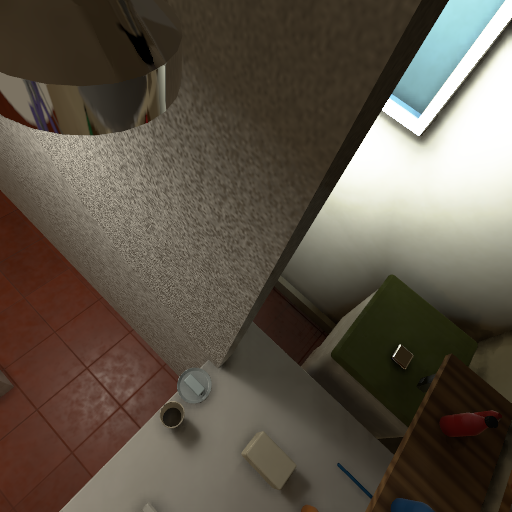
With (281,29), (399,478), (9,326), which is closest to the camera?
(281,29)

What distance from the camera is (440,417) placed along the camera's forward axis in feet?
3.342

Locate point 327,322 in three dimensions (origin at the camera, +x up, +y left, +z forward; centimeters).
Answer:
(-45.1, -48.5, 233.1)

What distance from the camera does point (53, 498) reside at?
5.466ft

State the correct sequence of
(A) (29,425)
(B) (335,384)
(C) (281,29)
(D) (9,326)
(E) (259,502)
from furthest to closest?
1. (D) (9,326)
2. (A) (29,425)
3. (B) (335,384)
4. (E) (259,502)
5. (C) (281,29)

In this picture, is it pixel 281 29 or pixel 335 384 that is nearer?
pixel 281 29

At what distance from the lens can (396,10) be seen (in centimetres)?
25.1

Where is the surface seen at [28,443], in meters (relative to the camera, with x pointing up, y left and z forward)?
(-0.955, 1.159, 1.750)

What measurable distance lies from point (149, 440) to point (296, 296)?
1.450m

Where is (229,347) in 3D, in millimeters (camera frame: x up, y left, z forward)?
(-270, 78, 1013)

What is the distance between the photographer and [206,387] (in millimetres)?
1217

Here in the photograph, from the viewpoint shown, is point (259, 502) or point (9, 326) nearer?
point (259, 502)

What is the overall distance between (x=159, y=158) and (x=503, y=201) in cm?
118.0

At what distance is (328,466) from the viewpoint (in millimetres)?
1181

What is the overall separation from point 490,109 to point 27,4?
50.00 inches

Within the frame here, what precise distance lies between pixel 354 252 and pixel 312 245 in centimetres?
27.9

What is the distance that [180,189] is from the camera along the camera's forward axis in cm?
63.4

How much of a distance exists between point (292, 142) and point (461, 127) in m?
1.032

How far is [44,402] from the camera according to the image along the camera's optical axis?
1.851 meters

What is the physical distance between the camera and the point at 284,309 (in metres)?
2.421

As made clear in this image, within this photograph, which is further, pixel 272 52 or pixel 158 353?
pixel 158 353

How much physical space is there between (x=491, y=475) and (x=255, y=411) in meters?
0.714

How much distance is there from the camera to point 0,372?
1834 mm
